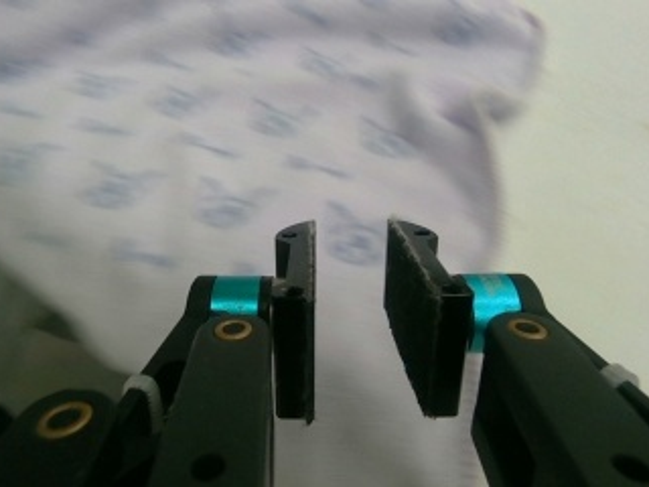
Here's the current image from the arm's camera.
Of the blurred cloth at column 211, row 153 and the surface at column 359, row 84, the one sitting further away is the surface at column 359, row 84.
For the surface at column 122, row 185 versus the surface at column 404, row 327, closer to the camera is the surface at column 404, row 327.
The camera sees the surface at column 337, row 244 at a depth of 16.7 cm.
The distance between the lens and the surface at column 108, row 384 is 11.7 cm.
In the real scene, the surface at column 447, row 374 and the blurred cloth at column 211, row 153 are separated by 15.4 cm, point to point.
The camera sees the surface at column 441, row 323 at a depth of 7.5 cm.
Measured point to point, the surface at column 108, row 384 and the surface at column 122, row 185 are 9.6 cm apart.
